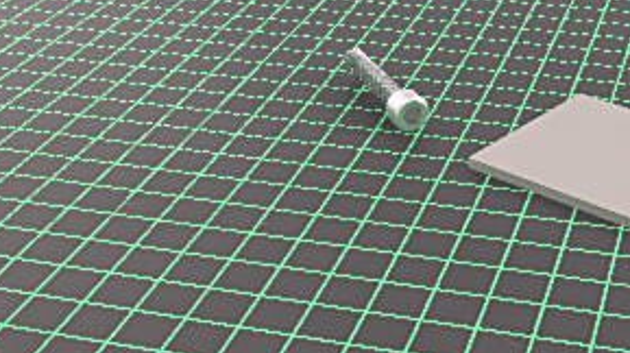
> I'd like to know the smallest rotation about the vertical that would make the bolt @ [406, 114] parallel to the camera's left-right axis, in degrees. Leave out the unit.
70
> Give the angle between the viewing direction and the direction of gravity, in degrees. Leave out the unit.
62
